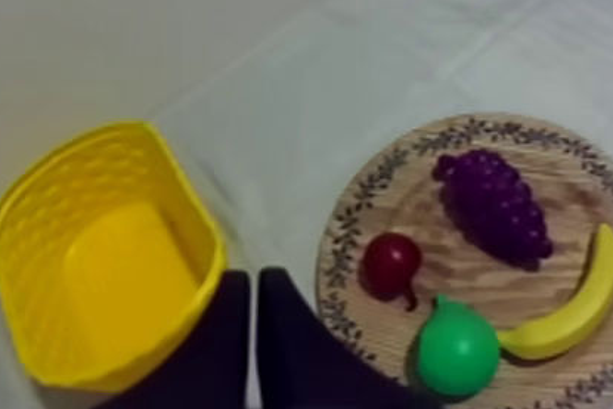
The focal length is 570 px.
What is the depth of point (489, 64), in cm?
59.6
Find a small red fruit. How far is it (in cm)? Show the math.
Position in the image: (390, 263)
Edge pixels: (359, 264), (416, 273)
Size in pixels = sqrt((416 - 359)^2 + (273 - 264)^2) = 58 px
Real size: about 4.9 cm
Depth = focal length * real size / size in pixels = 570 * 4.9 / 58 = 48.2 cm
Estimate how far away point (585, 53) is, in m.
0.566
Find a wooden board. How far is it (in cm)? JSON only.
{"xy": [591, 179], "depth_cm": 47.3}
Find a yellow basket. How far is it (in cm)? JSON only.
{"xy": [22, 260], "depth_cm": 52.6}
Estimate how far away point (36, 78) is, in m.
0.578
